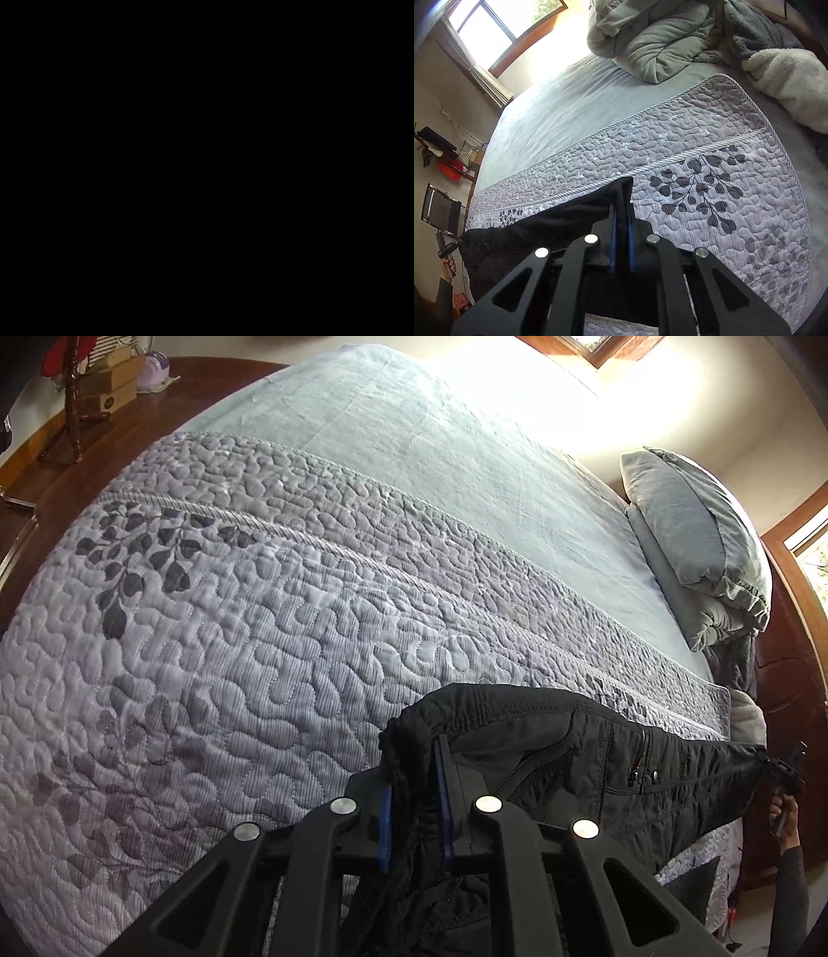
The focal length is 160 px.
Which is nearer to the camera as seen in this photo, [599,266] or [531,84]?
[599,266]

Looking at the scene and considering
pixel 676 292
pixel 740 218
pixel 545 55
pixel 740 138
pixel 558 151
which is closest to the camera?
pixel 676 292

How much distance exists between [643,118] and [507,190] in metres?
0.59

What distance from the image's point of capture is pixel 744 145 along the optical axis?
23.1 cm

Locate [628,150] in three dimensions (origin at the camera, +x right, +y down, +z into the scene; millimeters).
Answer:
(14, -40, 344)

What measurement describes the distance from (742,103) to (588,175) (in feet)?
1.27

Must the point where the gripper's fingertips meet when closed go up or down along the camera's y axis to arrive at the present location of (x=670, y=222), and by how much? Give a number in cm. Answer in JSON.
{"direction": "down", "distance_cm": 5.3}

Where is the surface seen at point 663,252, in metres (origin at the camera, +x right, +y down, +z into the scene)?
(0.020, 0.040, 0.066)

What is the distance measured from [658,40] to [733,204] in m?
0.48

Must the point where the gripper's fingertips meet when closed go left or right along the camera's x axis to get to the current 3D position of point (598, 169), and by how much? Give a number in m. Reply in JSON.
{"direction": "left", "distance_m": 0.056}

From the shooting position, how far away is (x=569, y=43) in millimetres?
1162

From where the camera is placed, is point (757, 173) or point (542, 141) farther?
point (542, 141)

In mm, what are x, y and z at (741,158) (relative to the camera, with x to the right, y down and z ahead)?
(214, -18, 225)

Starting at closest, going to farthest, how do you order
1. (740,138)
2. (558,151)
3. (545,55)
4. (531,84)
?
(740,138) < (558,151) < (545,55) < (531,84)

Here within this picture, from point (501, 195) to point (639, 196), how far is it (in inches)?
23.85

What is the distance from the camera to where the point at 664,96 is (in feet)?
1.23

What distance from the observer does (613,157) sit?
356 mm

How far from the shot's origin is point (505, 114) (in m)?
1.03

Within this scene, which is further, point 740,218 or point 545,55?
point 545,55

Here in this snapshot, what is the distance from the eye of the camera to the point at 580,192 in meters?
0.35

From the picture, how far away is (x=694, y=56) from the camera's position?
392mm

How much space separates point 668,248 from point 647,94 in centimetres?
42.5

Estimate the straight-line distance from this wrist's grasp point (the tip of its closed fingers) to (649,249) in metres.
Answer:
0.06

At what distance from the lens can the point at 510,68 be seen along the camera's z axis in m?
1.20

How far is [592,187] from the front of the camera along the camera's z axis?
1.124 ft

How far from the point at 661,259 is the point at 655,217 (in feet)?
0.67

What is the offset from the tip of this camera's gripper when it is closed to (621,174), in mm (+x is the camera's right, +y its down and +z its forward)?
(-2, -24, 196)
